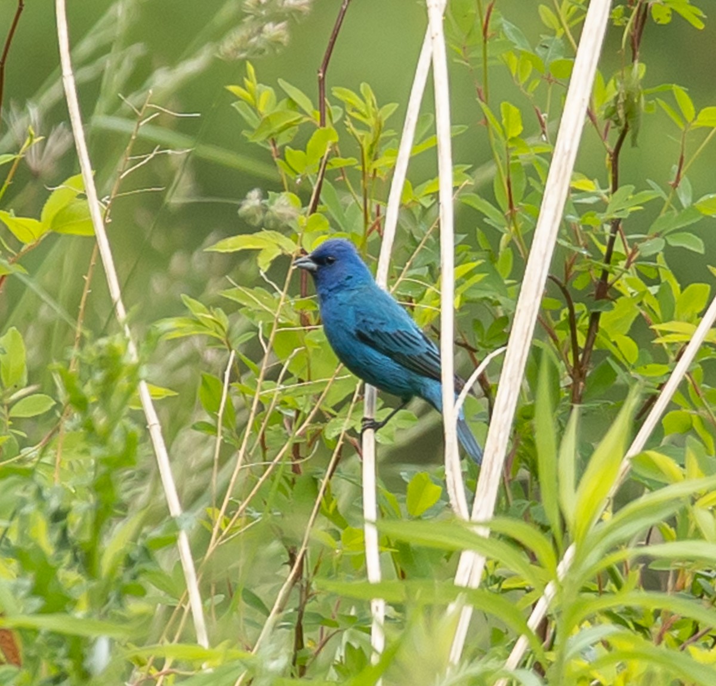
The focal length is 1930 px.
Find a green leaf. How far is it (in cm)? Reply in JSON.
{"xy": [434, 596], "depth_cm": 83.0}
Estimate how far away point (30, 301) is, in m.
1.15
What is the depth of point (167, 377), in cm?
111.5
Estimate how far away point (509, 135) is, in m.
1.23
